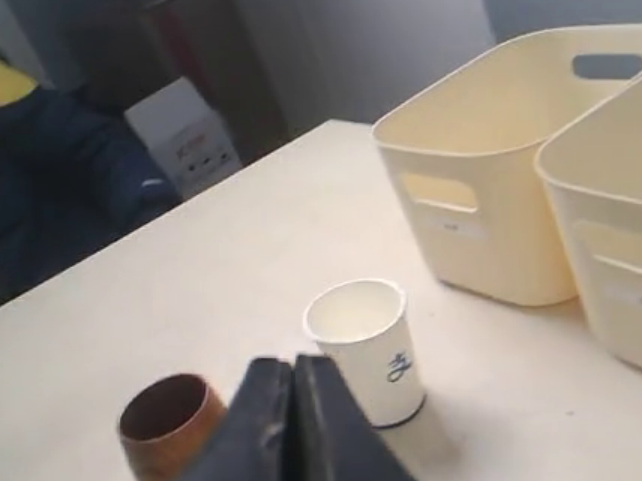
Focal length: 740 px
What's the z-distance of the paper cup seen at x=369, y=352 from the camera? No need to be exact.
Somewhere near 19 inches.
Which object lies further away from the lens, the surface at x=428, y=198 or the surface at x=579, y=213?
The surface at x=428, y=198 is farther.
As seen in the photo, which lies farther from the camera: the surface at x=608, y=303 or the surface at x=0, y=128?
The surface at x=0, y=128 is the farther one.
Looking at this photo, is the surface at x=171, y=96 farther from the camera than the surface at x=29, y=95? Write 1 for yes and 0 for no.
1
